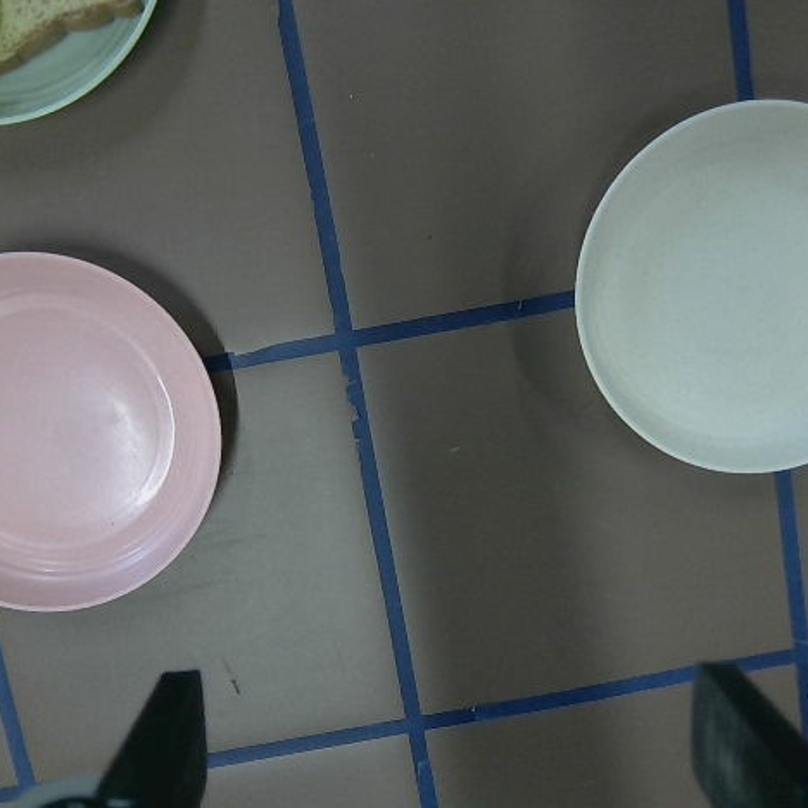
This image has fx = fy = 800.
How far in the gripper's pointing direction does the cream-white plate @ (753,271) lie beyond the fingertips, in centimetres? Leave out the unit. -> 30.8
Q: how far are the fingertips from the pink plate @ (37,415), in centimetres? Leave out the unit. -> 37.3
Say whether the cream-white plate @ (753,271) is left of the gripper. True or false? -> false
